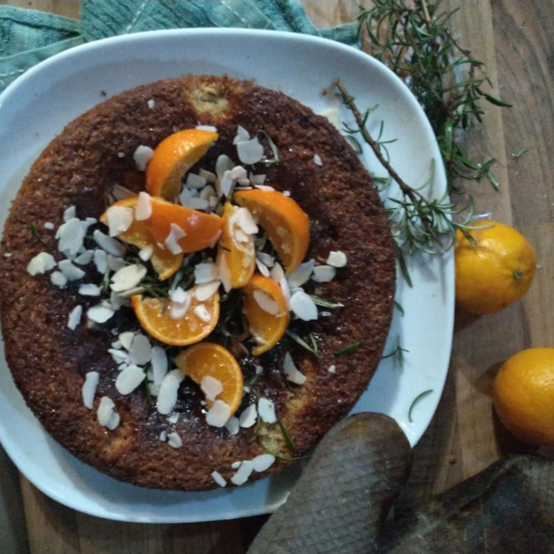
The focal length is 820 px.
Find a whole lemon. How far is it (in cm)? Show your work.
Position in the image: (492, 268)
Opposite edges: (471, 312), (512, 228)
Apparent size = sqrt((512 - 471)**2 + (312 - 228)**2) = 93 px
Actual size ~ 5.7 cm
Distance = focal length * actual size / apparent size = 820 * 5.7 / 93 = 50.3 cm
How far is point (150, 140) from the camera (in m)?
0.46
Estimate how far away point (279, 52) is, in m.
0.49
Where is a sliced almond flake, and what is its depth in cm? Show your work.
Position in the image: (169, 391)
Opposite edges: (162, 414), (176, 369)
Apparent size = sqrt((176 - 162)**2 + (414 - 369)**2) = 47 px
Actual size ~ 2.7 cm
Distance = focal length * actual size / apparent size = 820 * 2.7 / 47 = 47.1 cm
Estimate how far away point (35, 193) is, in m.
0.45
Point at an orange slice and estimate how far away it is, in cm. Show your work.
Position in the image: (179, 326)
Opposite edges: (135, 314), (216, 322)
Apparent size = sqrt((216 - 135)**2 + (322 - 314)**2) = 81 px
Actual size ~ 4.5 cm
Distance = focal length * actual size / apparent size = 820 * 4.5 / 81 = 45.6 cm
